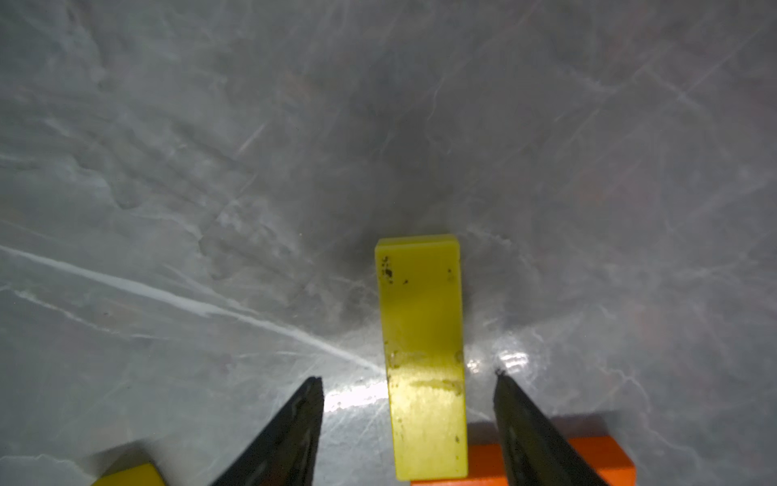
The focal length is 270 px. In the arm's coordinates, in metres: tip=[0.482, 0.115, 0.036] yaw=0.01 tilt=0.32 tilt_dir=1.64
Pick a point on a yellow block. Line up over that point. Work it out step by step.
Yellow block: at (422, 337)
Spot straight below the gripper: (398, 384)
Gap right in the picture ≈ 0.009 m
Gap up in the picture ≈ 0.018 m
Picture right, in the arm's axes = (cos(yaw), sin(yaw)) = (cos(0.01), sin(0.01)) = (1.000, 0.010)
Picture up, in the arm's axes = (-sin(yaw), cos(yaw)) = (-0.010, 1.000)
Move = gap right × picture right + gap up × picture up = 0.009 × (1.000, 0.010) + 0.018 × (-0.010, 1.000) = (0.009, 0.018) m
Goal = tip + move = (0.482, 0.115) + (0.009, 0.018) = (0.491, 0.133) m
Distance to move = √(0.009² + 0.018²) = 0.02012 m
Lined up before moving (within 0.02 m)? 0.02012 ≥ 0.02, so no
